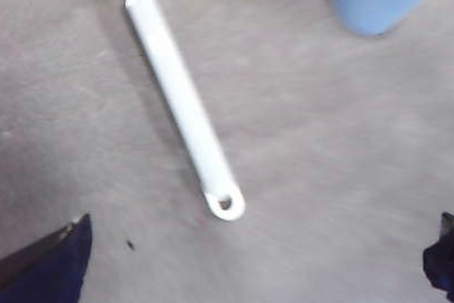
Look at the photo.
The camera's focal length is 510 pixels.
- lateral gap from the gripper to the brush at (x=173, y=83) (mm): 60 left
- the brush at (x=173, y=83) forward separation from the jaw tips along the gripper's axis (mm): 206
